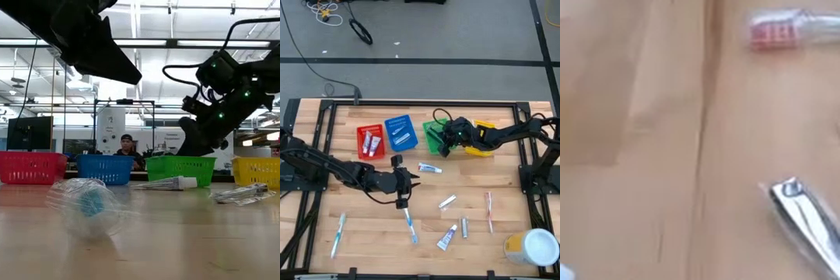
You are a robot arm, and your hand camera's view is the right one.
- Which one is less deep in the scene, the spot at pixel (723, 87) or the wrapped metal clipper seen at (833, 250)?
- the wrapped metal clipper seen at (833, 250)
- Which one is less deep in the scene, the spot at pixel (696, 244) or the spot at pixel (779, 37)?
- the spot at pixel (696, 244)
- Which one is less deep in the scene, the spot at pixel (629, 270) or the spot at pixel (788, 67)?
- the spot at pixel (629, 270)
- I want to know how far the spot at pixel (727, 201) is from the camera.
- 12.2 inches
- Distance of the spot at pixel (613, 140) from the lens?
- 13.8 inches
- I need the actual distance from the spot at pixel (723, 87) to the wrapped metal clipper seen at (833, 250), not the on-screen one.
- 5.5 inches
